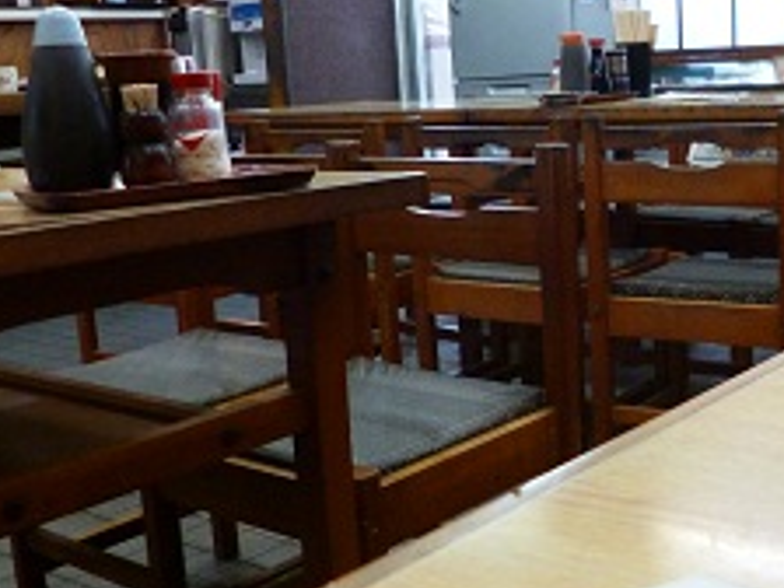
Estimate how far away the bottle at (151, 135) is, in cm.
113.3
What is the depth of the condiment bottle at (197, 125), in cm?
118.0
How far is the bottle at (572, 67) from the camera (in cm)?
335.0
